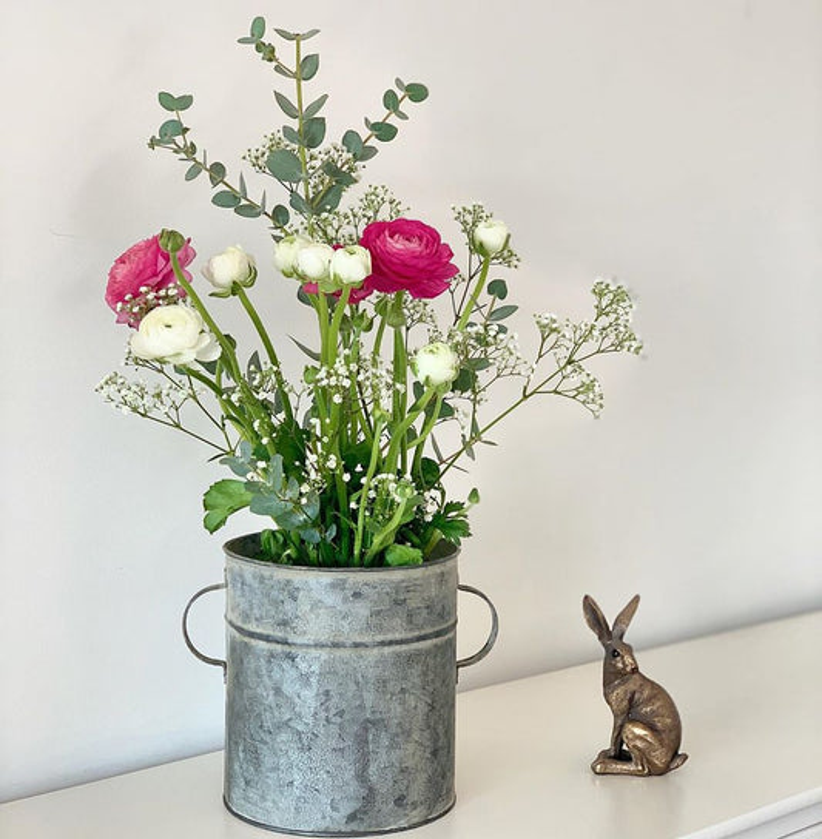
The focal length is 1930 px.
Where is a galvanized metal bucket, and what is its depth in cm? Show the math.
Position in the image: (338, 691)
Edges: (332, 571), (350, 833)
Size in the image = sqrt((350 - 332)^2 + (833 - 571)^2) = 263 px
True size: about 16.5 cm
Distance from the camera = focal length * true size / size in the image = 1930 * 16.5 / 263 = 121.1 cm
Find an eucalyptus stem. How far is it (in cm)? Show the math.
Position in the image: (301, 122)
Edges: (296, 37), (309, 213)
Size in the image = sqrt((309 - 296)^2 + (213 - 37)^2) = 176 px
True size: about 10.8 cm
Distance from the camera = focal length * true size / size in the image = 1930 * 10.8 / 176 = 118.4 cm
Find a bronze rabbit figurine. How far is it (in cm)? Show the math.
Position in the image: (633, 705)
Edges: (586, 594), (653, 773)
Size in the image = sqrt((653 - 586)^2 + (773 - 594)^2) = 191 px
True size: about 13.2 cm
Distance from the camera = focal length * true size / size in the image = 1930 * 13.2 / 191 = 133.4 cm
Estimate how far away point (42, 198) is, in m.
1.287
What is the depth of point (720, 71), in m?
1.713
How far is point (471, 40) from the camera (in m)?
1.512
